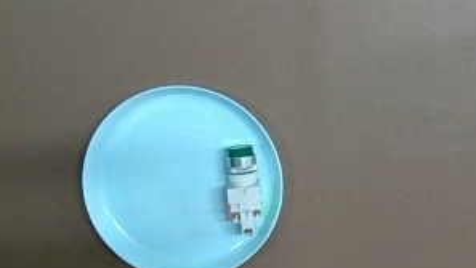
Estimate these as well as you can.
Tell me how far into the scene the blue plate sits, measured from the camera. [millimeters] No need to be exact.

582

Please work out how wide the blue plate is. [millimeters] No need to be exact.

185

